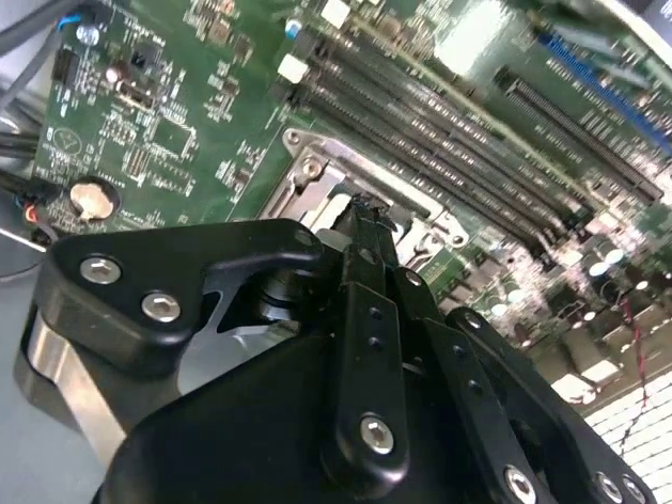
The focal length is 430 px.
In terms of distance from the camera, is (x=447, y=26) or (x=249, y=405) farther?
(x=447, y=26)

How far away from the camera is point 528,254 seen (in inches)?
8.40

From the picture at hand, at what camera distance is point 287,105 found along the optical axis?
17.5 cm

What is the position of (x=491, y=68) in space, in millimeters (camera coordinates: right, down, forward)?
(61, -71, 163)

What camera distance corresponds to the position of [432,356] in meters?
0.090

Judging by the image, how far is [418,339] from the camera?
0.099 metres

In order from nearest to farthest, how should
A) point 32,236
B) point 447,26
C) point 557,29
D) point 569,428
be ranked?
point 569,428, point 557,29, point 447,26, point 32,236

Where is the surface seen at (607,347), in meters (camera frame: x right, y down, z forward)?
(0.146, 0.051, 0.226)

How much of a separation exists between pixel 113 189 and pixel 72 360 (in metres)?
0.155

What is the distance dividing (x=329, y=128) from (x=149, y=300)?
0.421 feet

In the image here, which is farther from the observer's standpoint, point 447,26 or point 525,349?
point 525,349

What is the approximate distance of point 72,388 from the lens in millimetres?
69

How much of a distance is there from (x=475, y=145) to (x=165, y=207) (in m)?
0.148

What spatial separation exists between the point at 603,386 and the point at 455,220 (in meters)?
0.127

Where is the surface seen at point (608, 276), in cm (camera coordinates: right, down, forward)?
(14.2, 1.3, 22.0)

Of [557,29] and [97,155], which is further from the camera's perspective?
[97,155]

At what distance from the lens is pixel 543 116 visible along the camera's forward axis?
0.545 ft

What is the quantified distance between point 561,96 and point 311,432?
16.6 centimetres

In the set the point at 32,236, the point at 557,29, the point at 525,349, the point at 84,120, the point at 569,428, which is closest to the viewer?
the point at 569,428

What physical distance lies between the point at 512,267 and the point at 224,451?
0.195m

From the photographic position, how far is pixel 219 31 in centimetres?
15.8

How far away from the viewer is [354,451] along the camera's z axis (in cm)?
5.9

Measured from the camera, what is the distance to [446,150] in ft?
0.597
